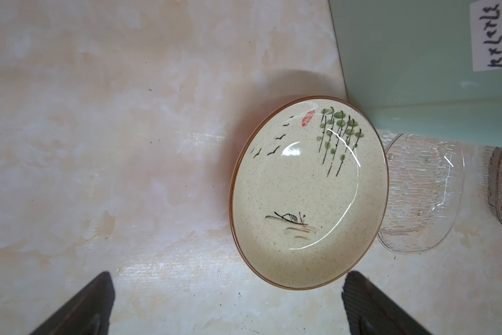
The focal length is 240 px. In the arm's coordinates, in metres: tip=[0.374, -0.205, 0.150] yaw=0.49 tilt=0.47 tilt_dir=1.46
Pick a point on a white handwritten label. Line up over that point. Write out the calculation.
White handwritten label: at (492, 21)
Where the gripper would land: (187, 191)
Offset right in the image ≈ 0.156 m
Offset up in the image ≈ 0.112 m
Image right, in the arm's axes = (cos(yaw), sin(yaw)) = (cos(0.49), sin(0.49)) = (0.882, 0.471)
Image up, in the arm's axes = (-sin(yaw), cos(yaw)) = (-0.471, 0.882)
Move = offset right × image right + offset up × image up = 0.156 × (0.882, 0.471) + 0.112 × (-0.471, 0.882) = (0.085, 0.172) m
New position = tip + move = (0.374, -0.205) + (0.085, 0.172) = (0.459, -0.033) m
Distance to move = √(0.085² + 0.172²) = 0.192 m
Lined up to begin with (within 0.02 m)? 0.192 ≥ 0.02, so no
